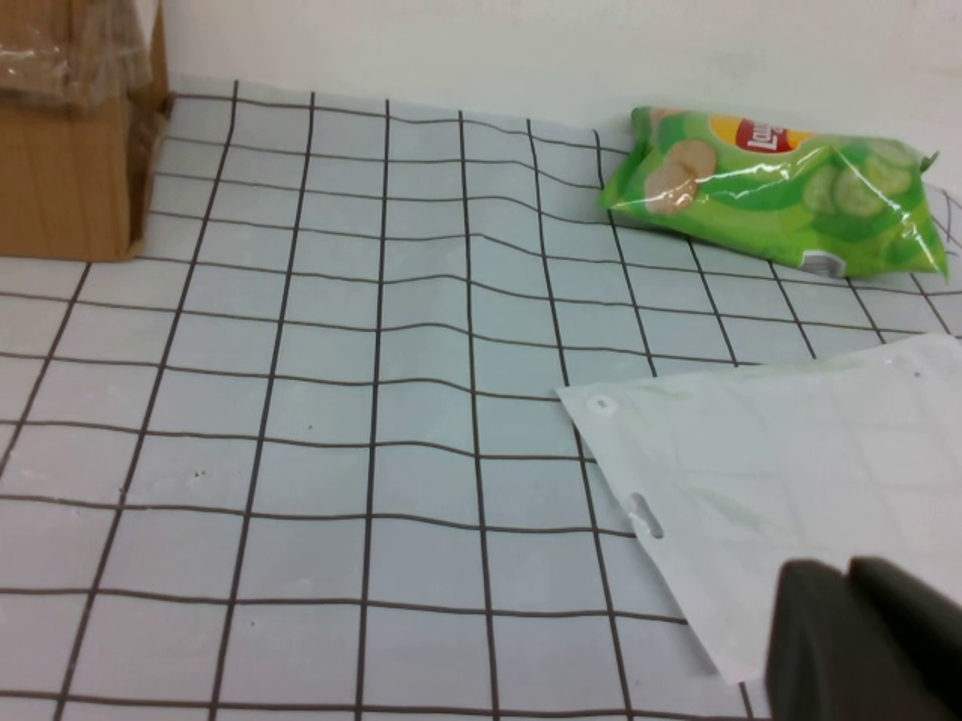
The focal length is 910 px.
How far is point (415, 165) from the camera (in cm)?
62.8
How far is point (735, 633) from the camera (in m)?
0.39
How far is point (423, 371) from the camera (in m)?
0.48
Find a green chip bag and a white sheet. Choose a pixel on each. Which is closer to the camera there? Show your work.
Green chip bag: pixel (782, 188), depth ≈ 61.7 cm
White sheet: pixel (797, 481), depth ≈ 46.8 cm
Comparison: 46.8 < 61.7
Closer to the camera: white sheet
